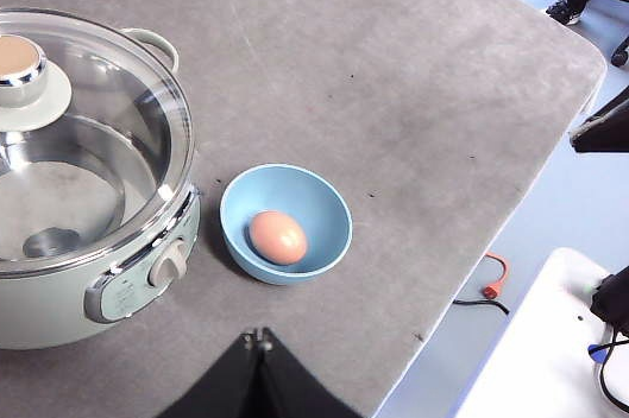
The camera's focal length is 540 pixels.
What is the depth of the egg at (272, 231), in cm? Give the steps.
True size ~ 5.8 cm
Edge pixels: (256, 215), (300, 260)
Size in the image = sqrt((300 - 256)**2 + (260 - 215)**2) = 63 px
Depth = focal length * true size / size in the image = 540 * 5.8 / 63 = 49.7 cm
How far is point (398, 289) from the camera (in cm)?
52.7
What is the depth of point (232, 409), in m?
0.090
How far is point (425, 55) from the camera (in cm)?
72.8
